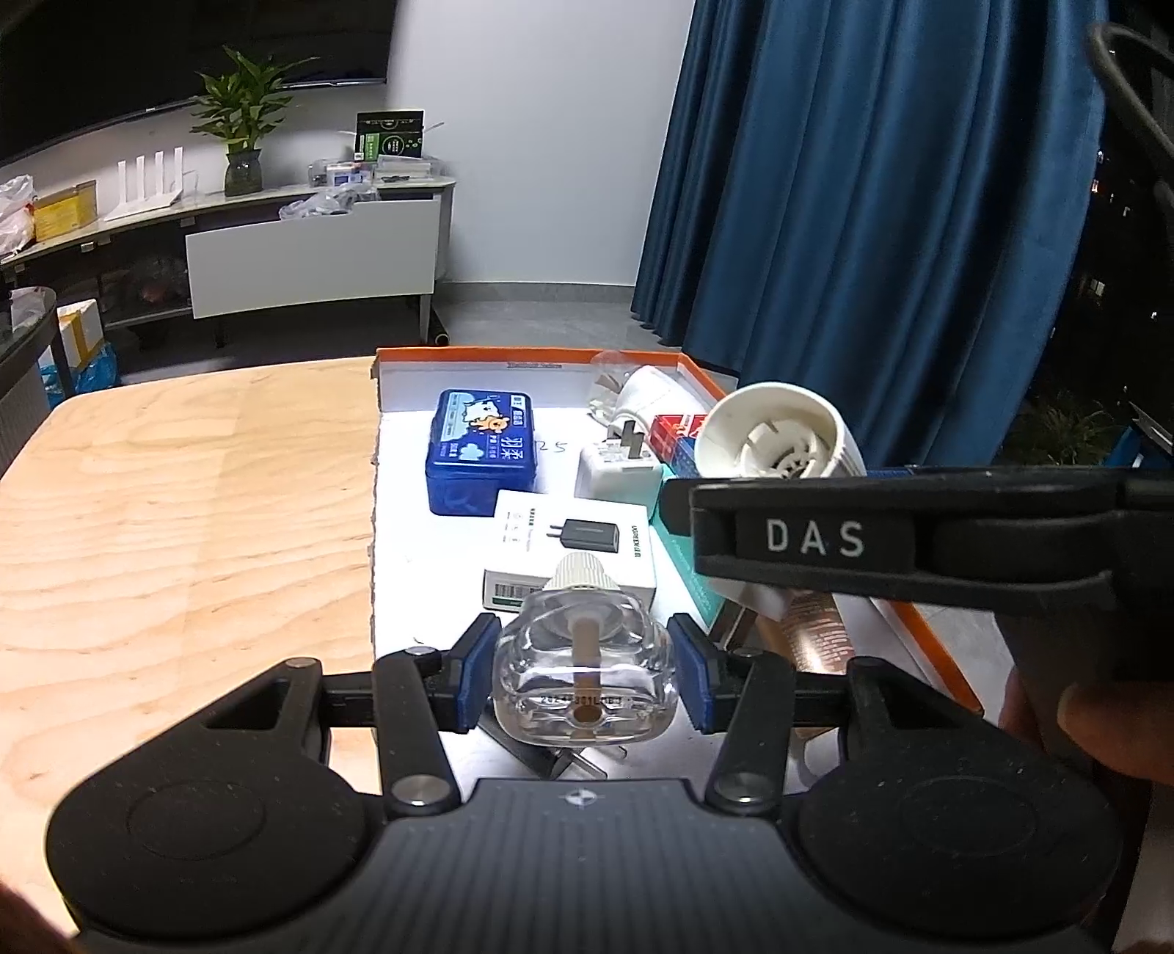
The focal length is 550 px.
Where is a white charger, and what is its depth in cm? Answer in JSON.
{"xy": [617, 468], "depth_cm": 28.2}
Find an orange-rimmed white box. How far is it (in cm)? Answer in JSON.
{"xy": [425, 558], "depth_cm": 26.7}
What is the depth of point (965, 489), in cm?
6.2
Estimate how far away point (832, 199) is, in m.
1.037
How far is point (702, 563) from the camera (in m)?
0.113
